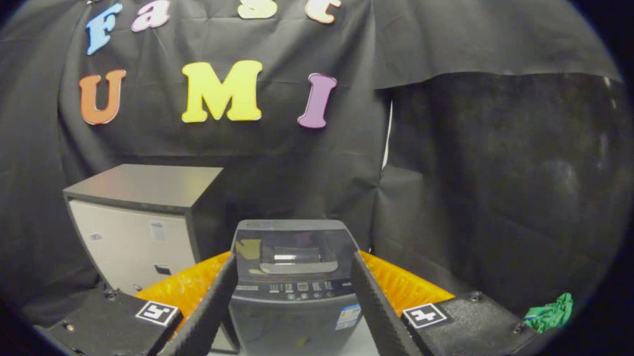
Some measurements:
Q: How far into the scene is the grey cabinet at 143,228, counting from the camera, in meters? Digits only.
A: 0.372
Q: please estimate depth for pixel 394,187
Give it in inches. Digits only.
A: 40.8
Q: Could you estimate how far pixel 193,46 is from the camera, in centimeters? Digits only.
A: 75.5
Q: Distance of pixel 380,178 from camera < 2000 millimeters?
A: yep
